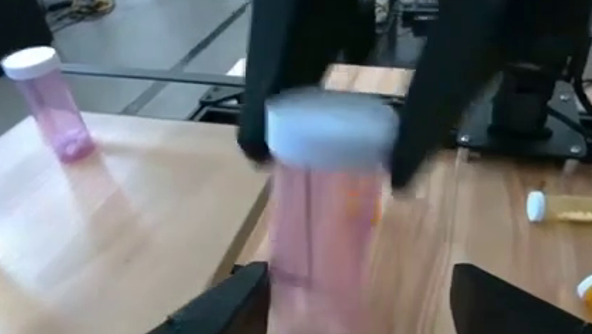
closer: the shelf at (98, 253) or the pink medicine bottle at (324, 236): The pink medicine bottle
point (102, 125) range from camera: 32 centimetres
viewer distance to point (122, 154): 29 centimetres
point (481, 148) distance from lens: 46 centimetres
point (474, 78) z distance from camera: 9 centimetres
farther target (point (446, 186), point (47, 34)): Point (47, 34)
